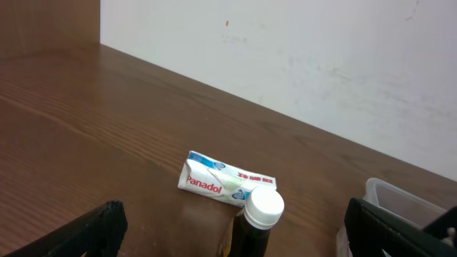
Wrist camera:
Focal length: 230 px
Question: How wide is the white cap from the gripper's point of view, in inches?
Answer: 1.1

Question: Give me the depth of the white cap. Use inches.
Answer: 7.2

